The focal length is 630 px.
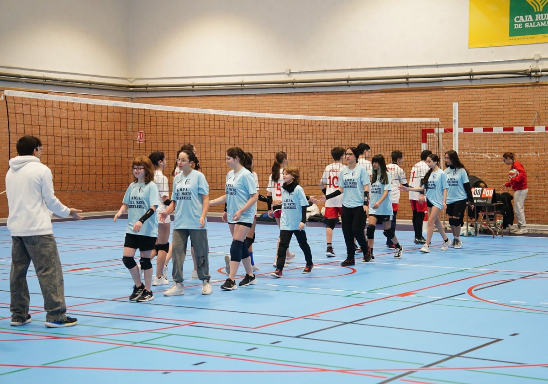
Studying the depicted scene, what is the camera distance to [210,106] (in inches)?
829

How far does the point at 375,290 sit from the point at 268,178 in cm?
1179

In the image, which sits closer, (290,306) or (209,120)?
(290,306)

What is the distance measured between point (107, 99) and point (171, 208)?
14.3 m

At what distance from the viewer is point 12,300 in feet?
21.3

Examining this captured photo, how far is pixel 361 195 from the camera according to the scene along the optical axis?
10.5 meters

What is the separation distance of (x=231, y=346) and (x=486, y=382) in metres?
2.20

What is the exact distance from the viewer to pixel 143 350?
556 centimetres

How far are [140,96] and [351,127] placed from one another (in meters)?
8.07

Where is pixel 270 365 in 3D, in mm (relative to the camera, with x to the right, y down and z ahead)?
(-31, 1398, 5105)

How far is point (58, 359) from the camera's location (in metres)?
5.32

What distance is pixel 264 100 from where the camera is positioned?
2028 cm

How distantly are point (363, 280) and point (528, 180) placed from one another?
9.37 meters

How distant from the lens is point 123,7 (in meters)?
22.1

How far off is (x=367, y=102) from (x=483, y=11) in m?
4.01

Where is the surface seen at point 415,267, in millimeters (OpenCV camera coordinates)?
(2342, 1245, 10484)

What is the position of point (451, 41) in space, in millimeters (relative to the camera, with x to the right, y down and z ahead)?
(4946, -4171, 17594)

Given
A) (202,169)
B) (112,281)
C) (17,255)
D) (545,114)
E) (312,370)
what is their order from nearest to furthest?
(312,370) < (17,255) < (112,281) < (545,114) < (202,169)

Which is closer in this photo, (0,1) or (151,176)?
(151,176)

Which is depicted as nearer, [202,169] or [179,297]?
[179,297]

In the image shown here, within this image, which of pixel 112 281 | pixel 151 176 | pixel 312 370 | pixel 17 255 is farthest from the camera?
pixel 112 281

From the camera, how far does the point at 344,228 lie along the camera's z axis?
10.6 metres

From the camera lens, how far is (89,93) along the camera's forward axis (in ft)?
68.7
